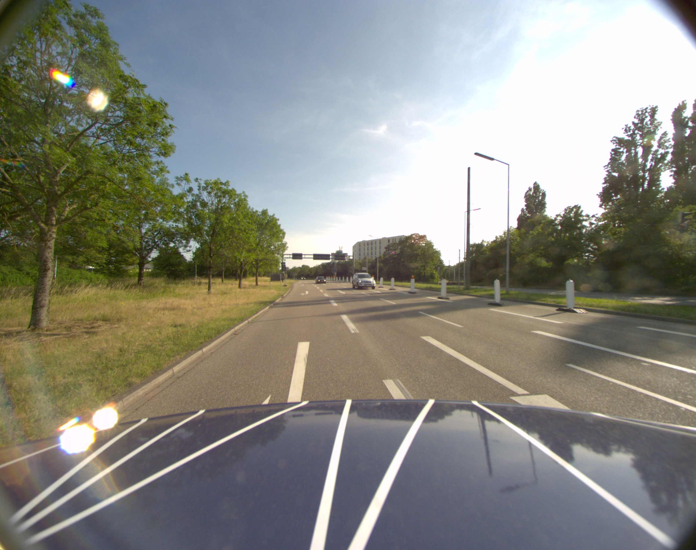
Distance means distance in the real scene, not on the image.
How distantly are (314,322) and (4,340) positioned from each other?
814 centimetres

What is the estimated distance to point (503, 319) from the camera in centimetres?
893

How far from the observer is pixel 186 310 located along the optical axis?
11.6 meters

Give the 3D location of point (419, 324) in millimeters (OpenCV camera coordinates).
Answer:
(2397, 1602, 8416)

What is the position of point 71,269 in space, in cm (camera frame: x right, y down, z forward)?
(-3132, -92, 2759)

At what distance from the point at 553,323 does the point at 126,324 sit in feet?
47.9

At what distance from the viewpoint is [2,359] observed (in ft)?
16.3

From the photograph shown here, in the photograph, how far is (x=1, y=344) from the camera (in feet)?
19.9

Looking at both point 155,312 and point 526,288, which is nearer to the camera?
point 155,312

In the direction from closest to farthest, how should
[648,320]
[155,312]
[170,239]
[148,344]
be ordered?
[148,344] → [648,320] → [155,312] → [170,239]

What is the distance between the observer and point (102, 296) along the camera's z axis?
12.6 meters

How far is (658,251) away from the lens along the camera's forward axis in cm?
2189

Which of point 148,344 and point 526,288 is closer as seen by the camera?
point 148,344

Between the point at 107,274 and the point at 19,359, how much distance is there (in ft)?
122

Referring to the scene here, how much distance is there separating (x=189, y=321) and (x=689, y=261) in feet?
122

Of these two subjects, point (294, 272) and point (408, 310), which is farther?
point (294, 272)

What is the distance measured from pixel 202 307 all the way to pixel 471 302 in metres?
15.0

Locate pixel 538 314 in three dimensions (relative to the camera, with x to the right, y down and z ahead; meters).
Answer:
(7.77, 1.49, 10.06)

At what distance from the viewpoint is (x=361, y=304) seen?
14125 mm

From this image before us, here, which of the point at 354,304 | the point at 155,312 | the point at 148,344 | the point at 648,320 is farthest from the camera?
the point at 354,304

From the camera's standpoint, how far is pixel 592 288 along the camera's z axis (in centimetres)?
2665

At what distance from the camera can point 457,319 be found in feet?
29.7

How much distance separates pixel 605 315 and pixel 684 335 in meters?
2.56
